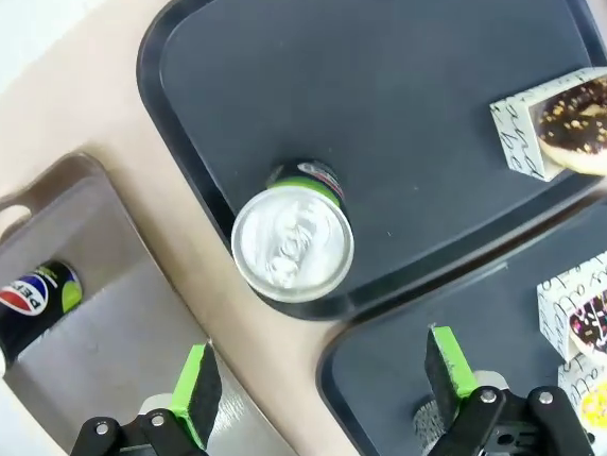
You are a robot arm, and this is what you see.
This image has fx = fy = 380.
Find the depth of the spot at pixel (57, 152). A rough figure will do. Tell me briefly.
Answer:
Depth: 11 in.
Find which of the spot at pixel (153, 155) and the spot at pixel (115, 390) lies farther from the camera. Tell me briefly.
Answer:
The spot at pixel (115, 390).
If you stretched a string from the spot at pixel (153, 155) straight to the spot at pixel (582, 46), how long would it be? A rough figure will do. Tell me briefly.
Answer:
Estimated: 14 in.
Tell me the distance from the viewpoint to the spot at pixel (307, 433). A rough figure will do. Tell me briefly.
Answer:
Approximately 14 in.
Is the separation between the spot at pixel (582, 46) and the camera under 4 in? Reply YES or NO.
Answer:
NO.
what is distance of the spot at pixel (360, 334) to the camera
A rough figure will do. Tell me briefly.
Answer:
The depth is 12 in.
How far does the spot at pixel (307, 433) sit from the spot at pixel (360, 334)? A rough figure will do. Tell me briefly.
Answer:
I'd say 5 in.
